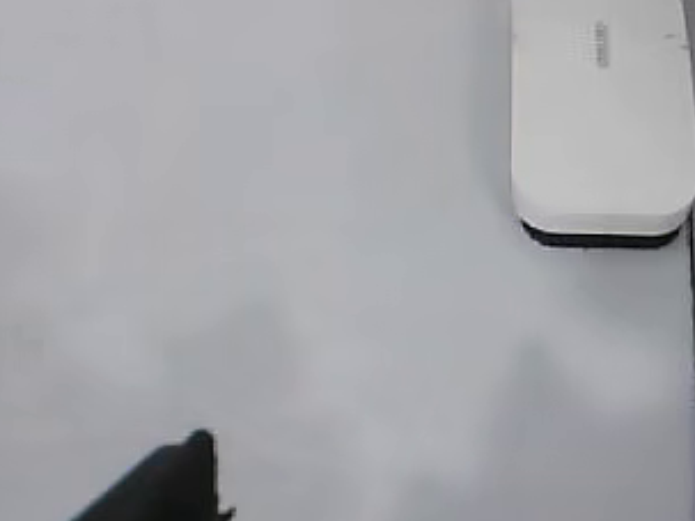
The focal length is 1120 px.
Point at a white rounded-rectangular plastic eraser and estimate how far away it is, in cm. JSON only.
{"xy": [608, 152], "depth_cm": 36.3}
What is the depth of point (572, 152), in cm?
36.3
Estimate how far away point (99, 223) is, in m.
0.376
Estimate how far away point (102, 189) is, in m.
0.384
